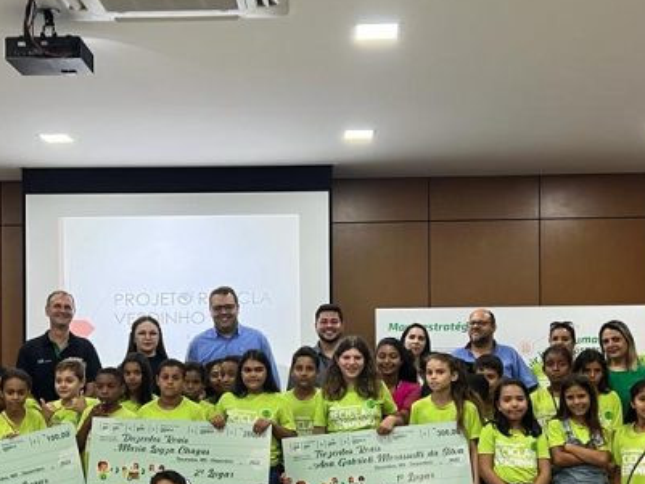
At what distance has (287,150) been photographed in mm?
7316

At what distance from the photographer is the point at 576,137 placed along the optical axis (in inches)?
273

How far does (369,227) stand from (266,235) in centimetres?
99

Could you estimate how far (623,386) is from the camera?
18.0 feet

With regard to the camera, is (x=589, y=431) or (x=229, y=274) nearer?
(x=589, y=431)

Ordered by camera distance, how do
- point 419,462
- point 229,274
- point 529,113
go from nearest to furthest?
point 419,462 → point 529,113 → point 229,274

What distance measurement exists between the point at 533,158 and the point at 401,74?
8.89 ft

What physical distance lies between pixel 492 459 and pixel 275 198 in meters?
3.88

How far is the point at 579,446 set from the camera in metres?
4.77

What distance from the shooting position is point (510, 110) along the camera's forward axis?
20.0ft

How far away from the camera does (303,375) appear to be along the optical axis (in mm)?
4880

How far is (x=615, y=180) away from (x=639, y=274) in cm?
85

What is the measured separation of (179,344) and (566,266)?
3466 mm

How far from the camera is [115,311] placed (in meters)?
7.87

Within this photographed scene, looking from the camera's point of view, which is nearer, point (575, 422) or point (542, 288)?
point (575, 422)

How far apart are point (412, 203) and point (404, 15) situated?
412cm

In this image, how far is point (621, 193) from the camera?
8380 mm

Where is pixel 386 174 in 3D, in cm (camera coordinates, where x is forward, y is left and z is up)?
(824, -56, 58)

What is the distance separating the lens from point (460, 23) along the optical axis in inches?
176

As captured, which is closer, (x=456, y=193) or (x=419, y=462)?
(x=419, y=462)

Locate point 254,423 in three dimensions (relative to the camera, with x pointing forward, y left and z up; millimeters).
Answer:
(4683, 345, -929)

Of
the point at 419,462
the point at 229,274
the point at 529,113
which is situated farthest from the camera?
the point at 229,274

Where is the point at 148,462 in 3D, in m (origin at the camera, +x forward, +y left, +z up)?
(4.72, 0.90, -1.14)
